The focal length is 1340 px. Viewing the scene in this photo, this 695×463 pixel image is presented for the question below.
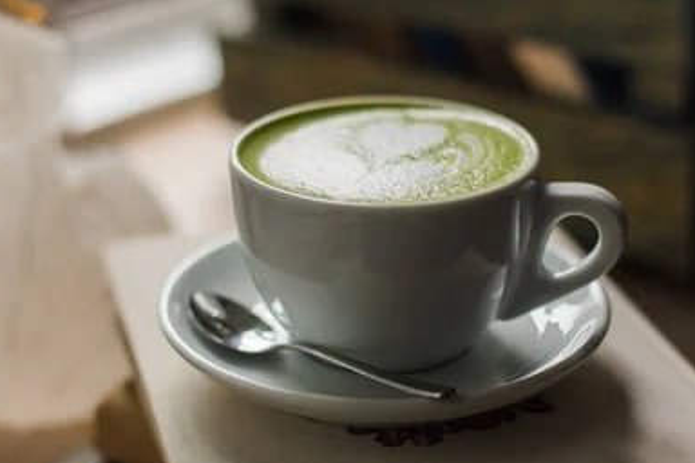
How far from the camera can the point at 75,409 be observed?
71 centimetres

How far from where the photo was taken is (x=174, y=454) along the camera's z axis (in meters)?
0.51

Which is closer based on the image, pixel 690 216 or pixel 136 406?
pixel 136 406

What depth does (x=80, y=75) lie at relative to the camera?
3.82ft

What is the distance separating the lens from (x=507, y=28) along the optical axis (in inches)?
33.1

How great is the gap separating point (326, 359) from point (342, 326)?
18mm

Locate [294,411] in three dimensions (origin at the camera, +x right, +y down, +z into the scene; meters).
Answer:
(-0.02, 0.07, 0.51)

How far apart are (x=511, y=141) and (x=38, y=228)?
0.94 ft

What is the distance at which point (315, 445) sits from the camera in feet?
1.69

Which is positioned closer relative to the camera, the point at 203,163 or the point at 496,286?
the point at 496,286

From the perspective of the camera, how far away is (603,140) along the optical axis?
2.63 feet

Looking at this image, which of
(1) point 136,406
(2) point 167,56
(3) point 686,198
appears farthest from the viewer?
(2) point 167,56

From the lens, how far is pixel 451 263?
1.63ft

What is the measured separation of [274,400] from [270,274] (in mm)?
51

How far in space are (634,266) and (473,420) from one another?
0.34 m

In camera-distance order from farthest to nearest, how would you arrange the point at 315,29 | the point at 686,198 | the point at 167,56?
the point at 167,56 → the point at 315,29 → the point at 686,198

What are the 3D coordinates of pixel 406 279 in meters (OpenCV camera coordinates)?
(0.02, 0.02, 0.50)

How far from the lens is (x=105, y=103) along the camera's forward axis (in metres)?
1.13

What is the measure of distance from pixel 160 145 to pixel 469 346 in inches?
21.9

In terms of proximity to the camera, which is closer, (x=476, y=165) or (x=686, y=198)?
(x=476, y=165)

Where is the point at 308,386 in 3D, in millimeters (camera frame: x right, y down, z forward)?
(-15, 60, 523)

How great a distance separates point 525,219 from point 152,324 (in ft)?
0.61

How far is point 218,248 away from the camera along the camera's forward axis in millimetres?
618
